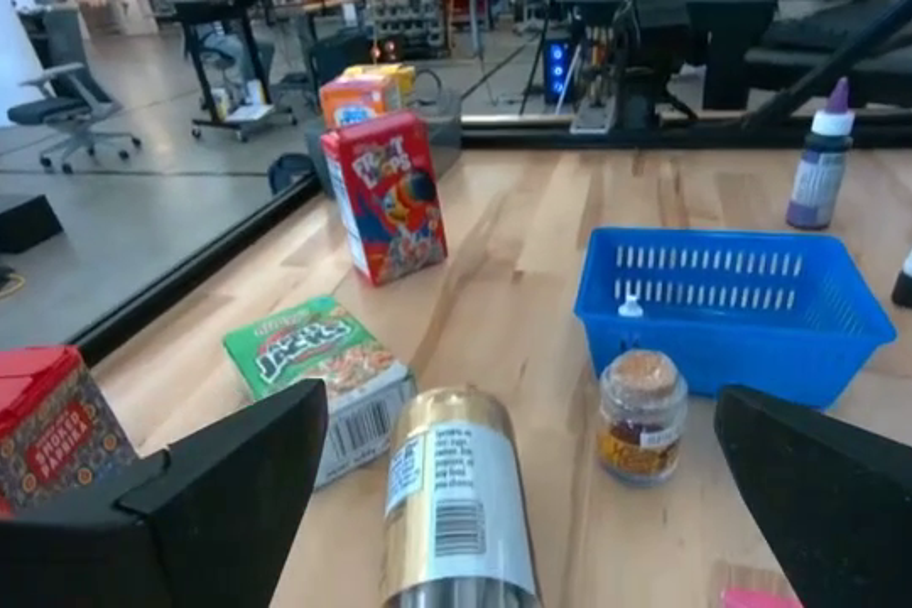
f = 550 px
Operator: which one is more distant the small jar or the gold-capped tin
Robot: The small jar
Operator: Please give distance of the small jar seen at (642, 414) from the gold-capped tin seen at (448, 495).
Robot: About 11.4 centimeters
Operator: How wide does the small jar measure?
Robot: About 4.3 centimeters
